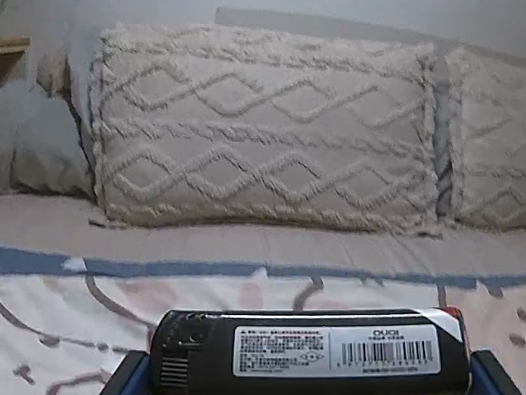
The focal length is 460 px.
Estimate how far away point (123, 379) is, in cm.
9.2
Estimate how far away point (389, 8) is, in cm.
116.0
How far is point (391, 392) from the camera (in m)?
0.101
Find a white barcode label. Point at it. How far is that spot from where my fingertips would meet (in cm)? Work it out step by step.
Where the fingertips would meet: at (304, 355), depth ≈ 13.1 cm
White barcode label: at (406, 348), depth ≈ 10.6 cm
Forward = object depth − fingertip depth = 10.6 − 13.1 = -2.5 cm
Right of the fingertips ≈ 2.5 cm
Down from the fingertips ≈ -0.8 cm
Distance = √(forward² + right² + down²) = √((-2.5)² + 2.5² + (-0.8)²) = 3.6 cm
